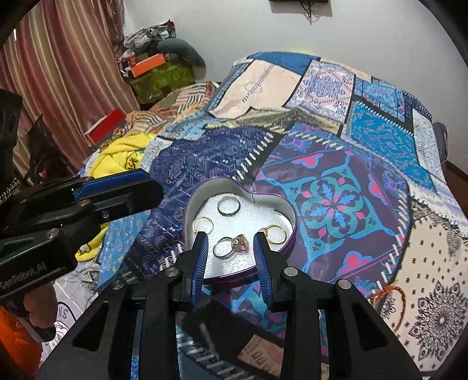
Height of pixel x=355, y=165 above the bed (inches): 0.0
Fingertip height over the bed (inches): 1.5
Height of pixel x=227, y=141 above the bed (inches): 0.0
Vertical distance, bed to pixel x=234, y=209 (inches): 0.7
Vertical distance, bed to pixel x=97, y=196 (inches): 4.5
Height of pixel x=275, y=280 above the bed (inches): 3.0
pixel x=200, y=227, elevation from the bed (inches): 0.8
